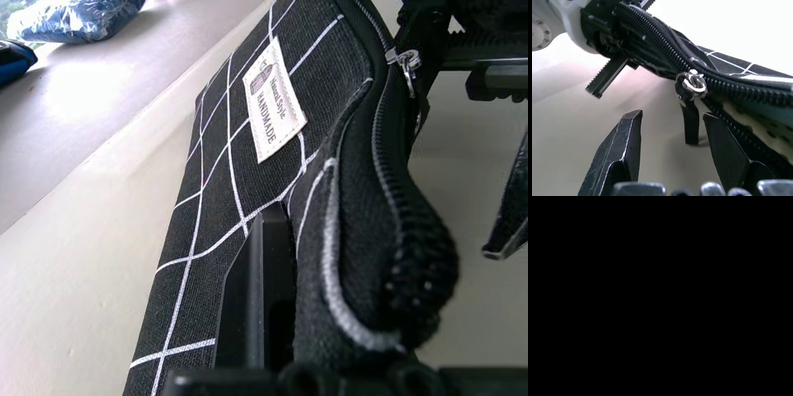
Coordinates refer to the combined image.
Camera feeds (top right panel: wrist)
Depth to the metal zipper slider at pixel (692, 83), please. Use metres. Around 0.070 metres
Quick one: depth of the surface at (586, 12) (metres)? Around 0.098 metres
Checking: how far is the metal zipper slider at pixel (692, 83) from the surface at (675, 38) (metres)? Around 0.025 metres
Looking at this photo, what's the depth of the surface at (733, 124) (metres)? Around 0.068 metres
